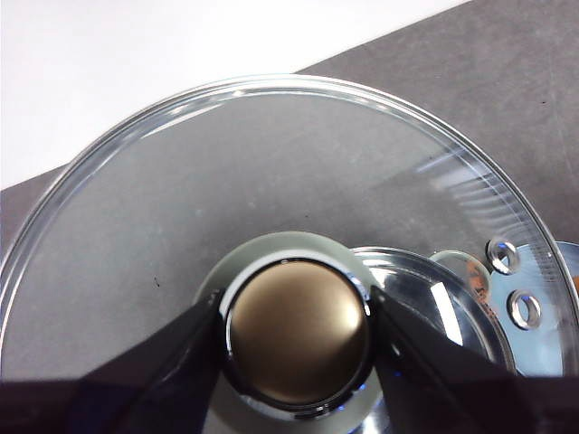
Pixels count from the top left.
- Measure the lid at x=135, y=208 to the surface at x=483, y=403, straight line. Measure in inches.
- The distance is about 23 inches.
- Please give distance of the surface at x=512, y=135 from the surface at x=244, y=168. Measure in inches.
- My estimate is 17 inches.
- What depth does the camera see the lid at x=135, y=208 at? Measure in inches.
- The lid at x=135, y=208 sits about 23 inches away.
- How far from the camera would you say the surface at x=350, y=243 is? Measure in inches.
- Close to 22 inches.
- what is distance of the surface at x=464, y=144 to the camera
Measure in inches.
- Its depth is about 8 inches.
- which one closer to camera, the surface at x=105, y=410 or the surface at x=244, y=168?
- Should be the surface at x=105, y=410.
